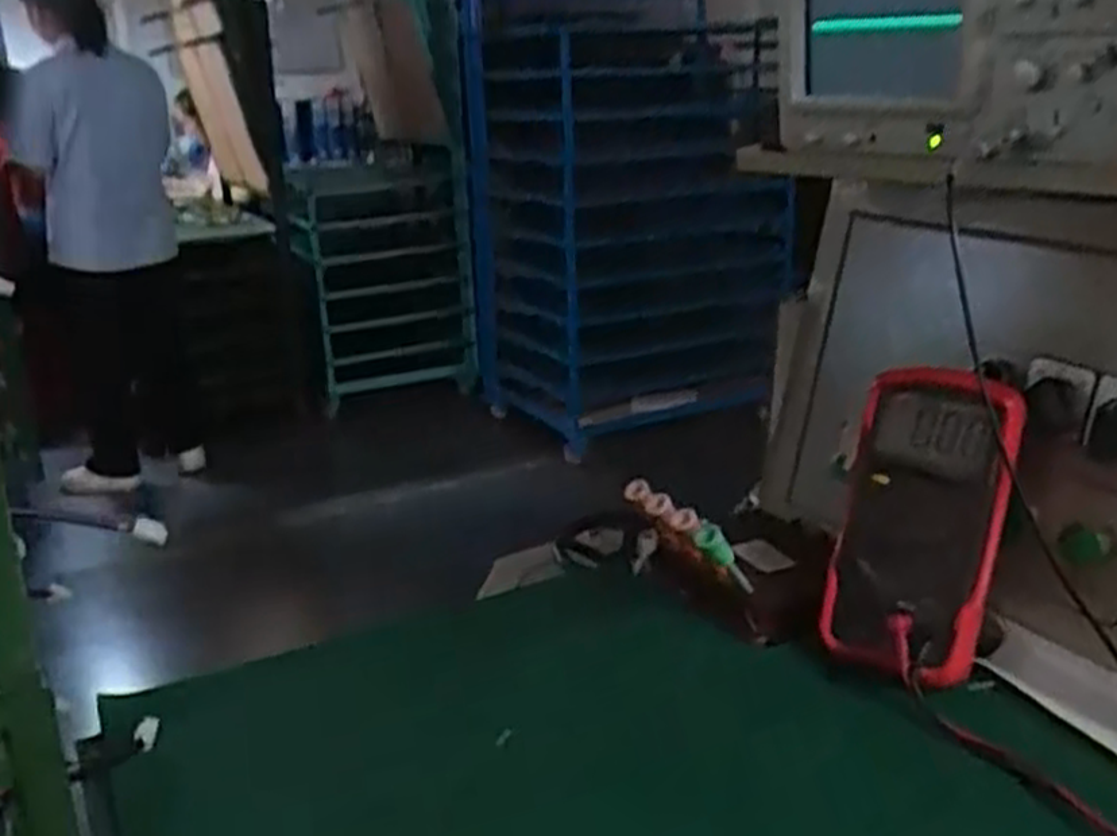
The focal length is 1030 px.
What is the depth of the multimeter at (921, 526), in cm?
68.2
